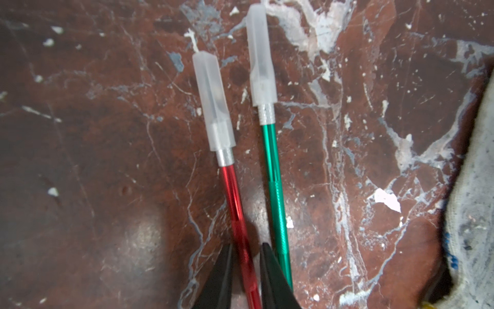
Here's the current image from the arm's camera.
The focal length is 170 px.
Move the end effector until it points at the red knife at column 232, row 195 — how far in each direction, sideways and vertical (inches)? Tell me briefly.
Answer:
Jog 0.3 inches left and 1.2 inches up.
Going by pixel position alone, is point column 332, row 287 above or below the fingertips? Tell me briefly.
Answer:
Point column 332, row 287 appears below the fingertips in the picture.
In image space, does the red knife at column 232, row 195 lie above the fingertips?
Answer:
Yes.
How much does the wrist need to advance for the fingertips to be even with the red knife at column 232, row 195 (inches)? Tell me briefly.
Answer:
Roughly 0.3 inches ahead of the tips.
